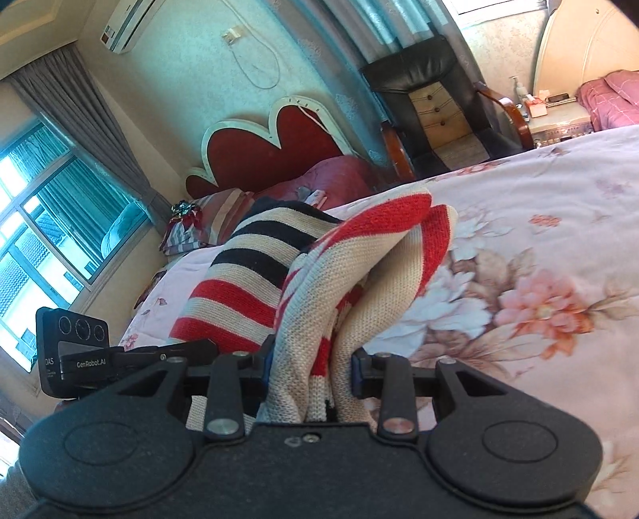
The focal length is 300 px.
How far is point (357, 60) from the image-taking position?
1170mm

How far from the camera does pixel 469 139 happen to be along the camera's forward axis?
1.095 metres

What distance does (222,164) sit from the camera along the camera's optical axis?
1982 mm

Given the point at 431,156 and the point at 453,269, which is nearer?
the point at 453,269

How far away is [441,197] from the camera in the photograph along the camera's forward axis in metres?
0.405

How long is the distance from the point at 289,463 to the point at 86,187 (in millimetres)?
3870

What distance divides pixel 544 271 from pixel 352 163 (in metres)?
1.494

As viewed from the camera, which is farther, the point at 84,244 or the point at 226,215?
the point at 84,244

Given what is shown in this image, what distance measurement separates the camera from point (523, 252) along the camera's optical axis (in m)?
0.265

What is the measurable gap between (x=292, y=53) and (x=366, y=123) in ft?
1.938

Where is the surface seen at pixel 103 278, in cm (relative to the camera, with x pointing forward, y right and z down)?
(172.3, -148.5, 3.0)

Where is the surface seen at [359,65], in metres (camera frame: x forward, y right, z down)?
(1.185, 0.222, -1.016)

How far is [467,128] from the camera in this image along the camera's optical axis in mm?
1099

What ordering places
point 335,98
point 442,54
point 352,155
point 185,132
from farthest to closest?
1. point 185,132
2. point 352,155
3. point 335,98
4. point 442,54

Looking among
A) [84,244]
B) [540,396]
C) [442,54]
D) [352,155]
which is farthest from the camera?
[84,244]

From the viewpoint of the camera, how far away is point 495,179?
1.177ft

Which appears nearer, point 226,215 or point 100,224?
point 226,215

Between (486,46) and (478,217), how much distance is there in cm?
138.8

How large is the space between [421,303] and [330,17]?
1.454 meters

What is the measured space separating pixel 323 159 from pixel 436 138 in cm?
76.8

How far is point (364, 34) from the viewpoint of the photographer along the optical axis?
3.521 feet

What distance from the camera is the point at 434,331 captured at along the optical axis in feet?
0.915

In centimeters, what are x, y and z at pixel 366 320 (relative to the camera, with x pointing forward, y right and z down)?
(11.1, 2.0, 1.8)
